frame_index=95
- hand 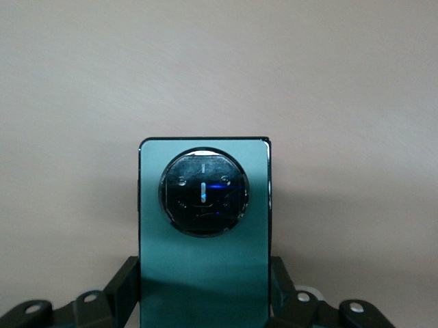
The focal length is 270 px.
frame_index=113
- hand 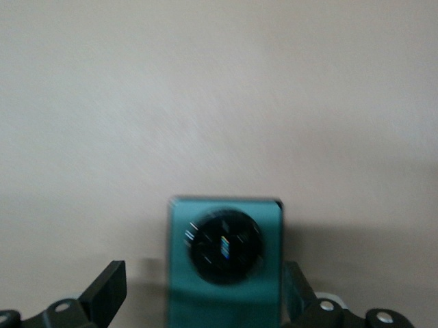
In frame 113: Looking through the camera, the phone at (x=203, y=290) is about six inches away.
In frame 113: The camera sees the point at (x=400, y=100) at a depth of seven inches.
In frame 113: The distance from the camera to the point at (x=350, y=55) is seven inches.
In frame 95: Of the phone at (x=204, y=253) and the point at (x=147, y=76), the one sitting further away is the point at (x=147, y=76).
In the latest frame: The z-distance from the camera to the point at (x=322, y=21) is seven inches.
